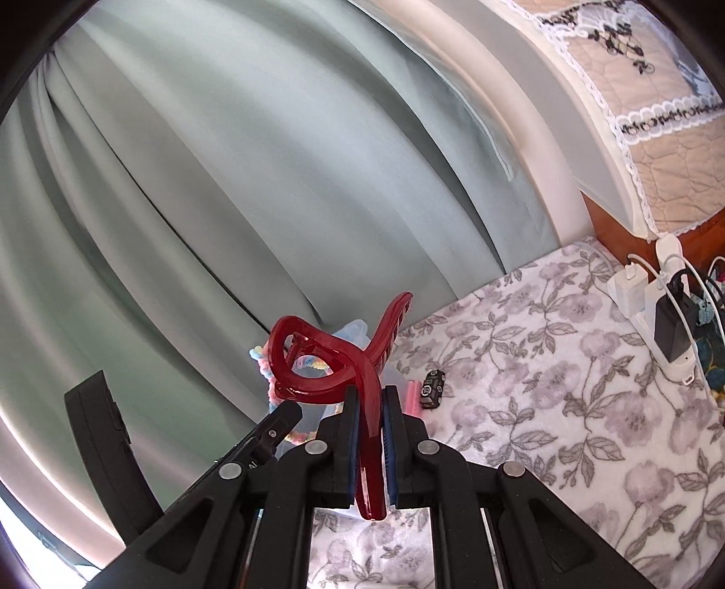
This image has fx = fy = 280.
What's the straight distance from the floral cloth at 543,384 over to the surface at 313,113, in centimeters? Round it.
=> ~52 centimeters
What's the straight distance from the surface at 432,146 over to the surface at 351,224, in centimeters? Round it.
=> ~20 centimeters
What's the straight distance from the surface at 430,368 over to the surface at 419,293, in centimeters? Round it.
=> ~16 centimeters
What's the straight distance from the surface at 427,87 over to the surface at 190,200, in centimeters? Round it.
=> ~49 centimeters
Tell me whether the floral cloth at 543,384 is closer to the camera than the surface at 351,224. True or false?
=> true
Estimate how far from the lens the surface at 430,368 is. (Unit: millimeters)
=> ~509 millimeters
